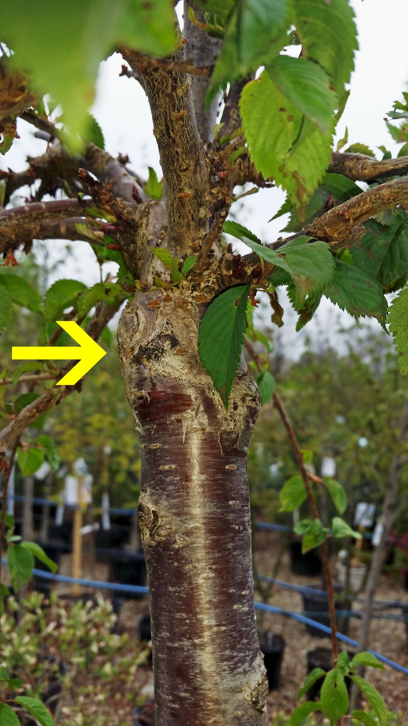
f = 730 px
The width of the tree branch at <178, 152> is 0.026 metres.
In this image, the depth of the twig at <311, 504> is roughly 0.687 metres.
Of the tree branch at <178, 152> and the green leaf at <283, 141>, the camera is closer to the green leaf.
The real-world width of the twig at <311, 504> is close to 0.005 metres.
As the crow flies, the twig at <311, 504> to the tree branch at <178, 152> is 0.369 metres.
The green leaf at <283, 141> is approximately 0.043 metres in width.
